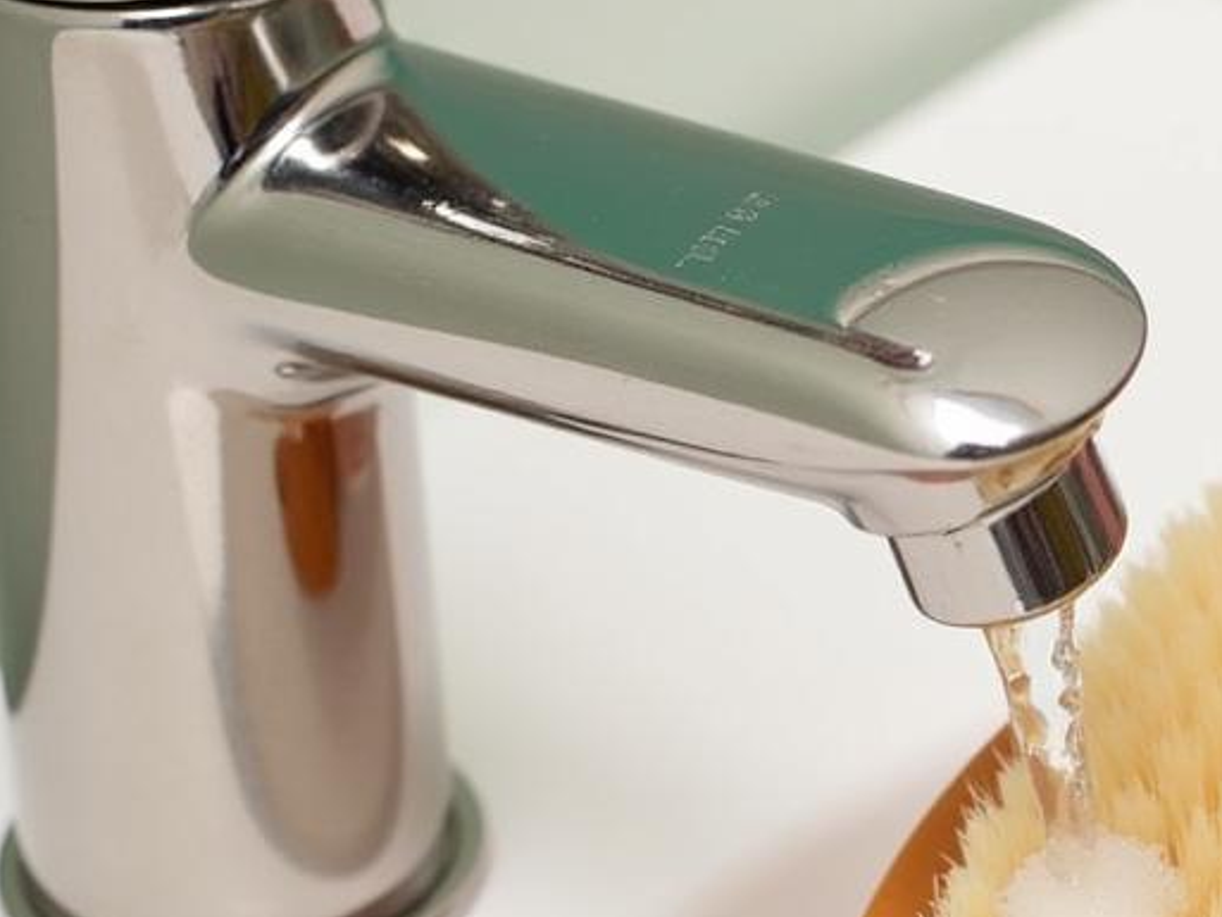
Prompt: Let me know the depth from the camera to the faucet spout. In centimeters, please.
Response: 45.1

